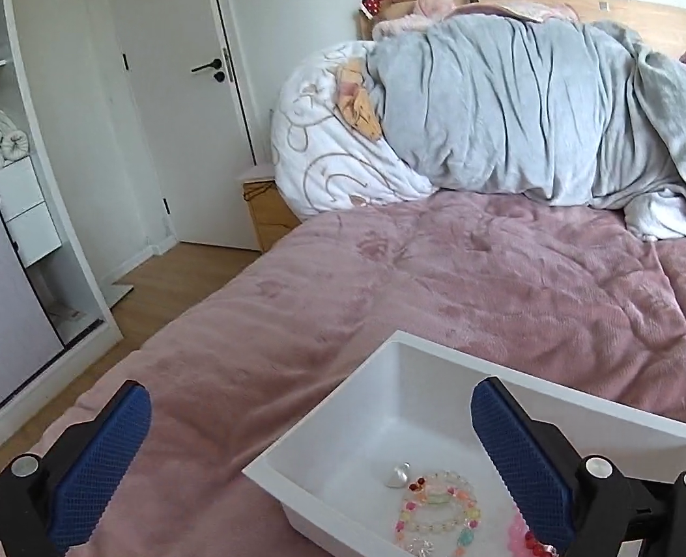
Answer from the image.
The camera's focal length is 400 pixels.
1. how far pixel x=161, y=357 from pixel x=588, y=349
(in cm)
52 centimeters
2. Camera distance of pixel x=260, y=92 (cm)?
164 centimeters
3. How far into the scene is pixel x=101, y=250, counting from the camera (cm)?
200 centimeters
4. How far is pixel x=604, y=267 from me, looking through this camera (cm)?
56 centimeters
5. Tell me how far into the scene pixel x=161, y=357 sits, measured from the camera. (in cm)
44 centimeters
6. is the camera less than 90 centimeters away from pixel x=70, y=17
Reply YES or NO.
NO
